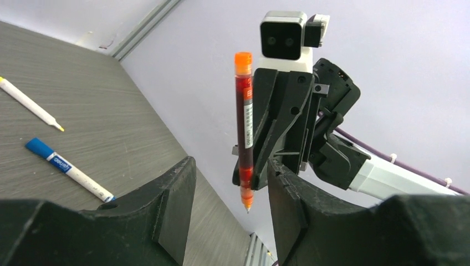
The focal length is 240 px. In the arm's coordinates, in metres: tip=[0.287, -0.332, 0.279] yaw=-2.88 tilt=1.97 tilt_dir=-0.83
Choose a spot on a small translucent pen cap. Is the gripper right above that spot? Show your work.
Small translucent pen cap: pixel (244, 56)
Where the gripper would land: (231, 163)
Gap right in the image: about -0.042 m, ignoring height (the point only appears right of the landing spot because of the viewpoint)
Gap up in the image: about -0.009 m, ignoring height (the point only appears above the landing spot because of the viewpoint)
Image right, in the arm's axes = (cos(yaw), sin(yaw)) = (cos(-2.88), sin(-2.88)) = (-0.966, -0.259)
Image up, in the arm's axes = (-sin(yaw), cos(yaw)) = (0.259, -0.966)
Move = gap right * image right + gap up * image up = -0.042 * (-0.966, -0.259) + (-0.009) * (0.259, -0.966) = (0.038, 0.020) m
Target = tip + move = (0.287, -0.332) + (0.038, 0.020) = (0.325, -0.312) m
Length of the move = sqrt(0.038^2 + 0.020^2) = 0.043 m
Lined up (within 0.02 m)? 0.043 >= 0.02, so no
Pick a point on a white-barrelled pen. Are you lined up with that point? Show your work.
White-barrelled pen: pixel (36, 111)
Where the gripper would land: (231, 163)
Gap right in the image: about -0.205 m
Gap up in the image: about 0.230 m
Image right, in the arm's axes = (cos(yaw), sin(yaw)) = (cos(-2.88), sin(-2.88)) = (-0.966, -0.259)
Image up, in the arm's axes = (-sin(yaw), cos(yaw)) = (0.259, -0.966)
Move = gap right * image right + gap up * image up = -0.205 * (-0.966, -0.259) + 0.230 * (0.259, -0.966) = (0.258, -0.169) m
Target = tip + move = (0.287, -0.332) + (0.258, -0.169) = (0.545, -0.501) m
Length of the move = sqrt(0.258^2 + (-0.169)^2) = 0.308 m
Lined up (within 0.02 m)? 0.308 >= 0.02, so no
